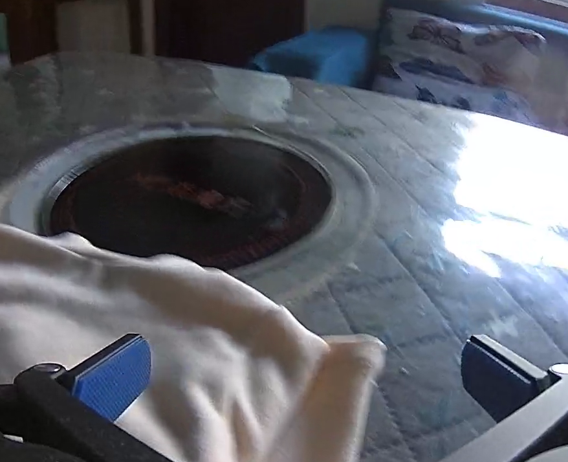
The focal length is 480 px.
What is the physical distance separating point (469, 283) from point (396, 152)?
0.641ft

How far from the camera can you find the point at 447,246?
0.312 meters

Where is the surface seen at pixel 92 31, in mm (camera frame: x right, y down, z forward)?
(-1101, -1130, 2416)

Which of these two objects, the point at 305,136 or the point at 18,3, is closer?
the point at 305,136

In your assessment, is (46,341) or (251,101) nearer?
(46,341)

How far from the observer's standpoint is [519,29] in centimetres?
149.4

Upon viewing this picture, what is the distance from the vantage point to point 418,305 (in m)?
0.261

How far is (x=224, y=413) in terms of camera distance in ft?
0.574

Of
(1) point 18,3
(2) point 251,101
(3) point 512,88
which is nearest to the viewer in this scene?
(2) point 251,101

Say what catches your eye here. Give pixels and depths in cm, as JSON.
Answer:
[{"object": "grey quilted table", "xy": [532, 267], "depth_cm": 29.3}, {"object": "butterfly-patterned sofa", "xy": [552, 79], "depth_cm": 151.6}]

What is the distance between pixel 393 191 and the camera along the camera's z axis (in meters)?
0.375

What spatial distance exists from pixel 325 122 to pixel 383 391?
1.143 ft

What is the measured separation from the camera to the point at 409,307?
0.260 meters

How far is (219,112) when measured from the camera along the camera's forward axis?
0.514m

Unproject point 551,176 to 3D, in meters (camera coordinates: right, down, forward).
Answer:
(0.263, -0.053, 0.418)

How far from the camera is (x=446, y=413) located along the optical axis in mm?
199

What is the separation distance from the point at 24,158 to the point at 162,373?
0.324 metres

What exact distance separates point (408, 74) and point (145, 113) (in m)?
1.262
